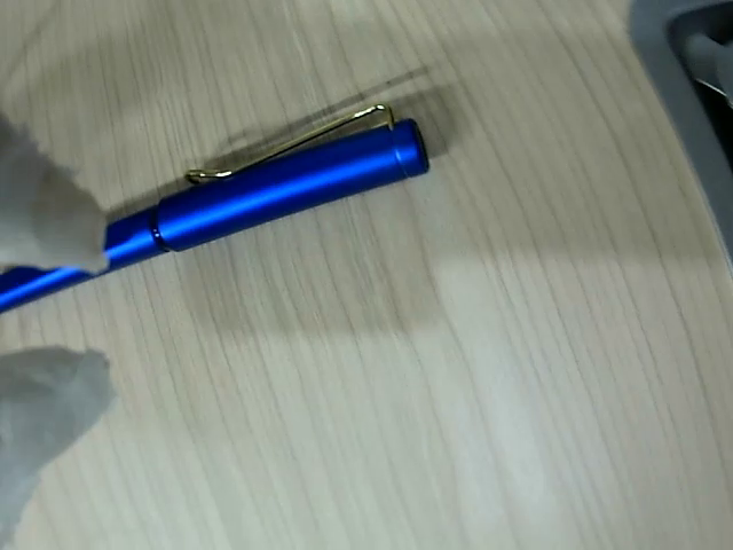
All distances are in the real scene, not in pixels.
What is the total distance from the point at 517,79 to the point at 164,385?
0.352 ft

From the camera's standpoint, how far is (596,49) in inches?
5.33

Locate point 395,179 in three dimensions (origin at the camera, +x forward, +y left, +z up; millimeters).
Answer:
(141, 1, 23)

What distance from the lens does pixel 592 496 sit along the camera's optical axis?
0.13 m

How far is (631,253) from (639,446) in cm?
4.0

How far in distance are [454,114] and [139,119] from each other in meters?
0.08

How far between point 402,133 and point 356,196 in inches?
0.72

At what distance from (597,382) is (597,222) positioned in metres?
0.03

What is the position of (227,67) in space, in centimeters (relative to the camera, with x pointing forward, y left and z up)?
(15.0, 4.1, 5.3)

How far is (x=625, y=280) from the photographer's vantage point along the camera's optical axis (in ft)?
0.43

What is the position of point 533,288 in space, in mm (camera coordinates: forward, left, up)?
(136, -27, 0)

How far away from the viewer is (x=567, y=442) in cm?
13.5

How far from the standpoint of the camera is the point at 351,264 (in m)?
0.14

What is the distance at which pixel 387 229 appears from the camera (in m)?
0.14

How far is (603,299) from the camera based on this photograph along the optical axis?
0.13 meters

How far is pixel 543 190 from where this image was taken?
135 millimetres

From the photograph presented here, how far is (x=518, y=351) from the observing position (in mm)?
138

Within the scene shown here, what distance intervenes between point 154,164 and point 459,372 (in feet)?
0.29
